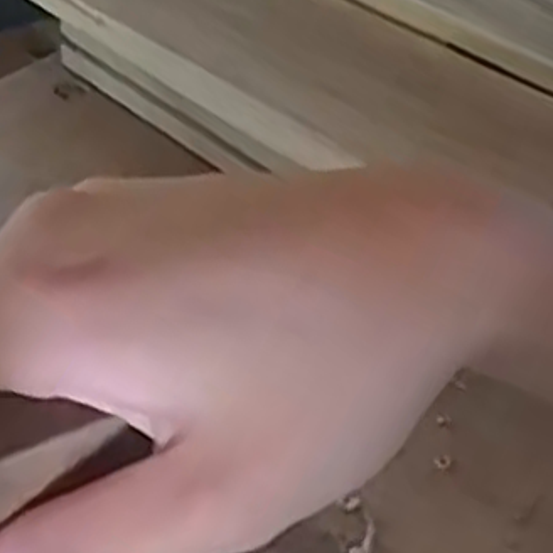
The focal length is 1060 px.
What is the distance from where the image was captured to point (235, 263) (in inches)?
7.86

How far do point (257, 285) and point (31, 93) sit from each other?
1.456 feet

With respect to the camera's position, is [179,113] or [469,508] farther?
[179,113]

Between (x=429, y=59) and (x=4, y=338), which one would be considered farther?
(x=429, y=59)

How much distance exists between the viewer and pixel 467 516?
1.337ft

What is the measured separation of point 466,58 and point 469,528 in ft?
0.676

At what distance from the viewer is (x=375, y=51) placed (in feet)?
1.589

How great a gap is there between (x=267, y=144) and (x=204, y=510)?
12.98 inches

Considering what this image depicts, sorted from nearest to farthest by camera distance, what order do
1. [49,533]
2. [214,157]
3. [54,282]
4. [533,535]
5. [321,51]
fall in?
1. [54,282]
2. [49,533]
3. [533,535]
4. [321,51]
5. [214,157]

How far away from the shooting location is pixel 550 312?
22.2 centimetres

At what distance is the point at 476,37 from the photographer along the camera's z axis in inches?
18.48

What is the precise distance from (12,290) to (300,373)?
0.055 m

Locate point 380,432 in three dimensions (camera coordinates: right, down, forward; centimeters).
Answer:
(2.0, 3.0, 21.0)

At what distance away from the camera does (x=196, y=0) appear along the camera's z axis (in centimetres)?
50.9

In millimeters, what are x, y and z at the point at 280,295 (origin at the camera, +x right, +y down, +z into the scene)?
(1, 4, 199)

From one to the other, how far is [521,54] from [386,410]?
0.956ft

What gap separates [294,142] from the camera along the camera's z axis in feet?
1.616

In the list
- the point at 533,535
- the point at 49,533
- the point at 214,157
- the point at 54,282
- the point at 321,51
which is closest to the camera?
the point at 54,282

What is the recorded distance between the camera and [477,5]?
0.479m

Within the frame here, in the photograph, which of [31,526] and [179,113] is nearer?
[31,526]

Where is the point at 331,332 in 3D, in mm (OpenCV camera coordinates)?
(10, 10, 199)

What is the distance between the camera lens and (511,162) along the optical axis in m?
0.412

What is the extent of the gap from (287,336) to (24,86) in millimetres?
455
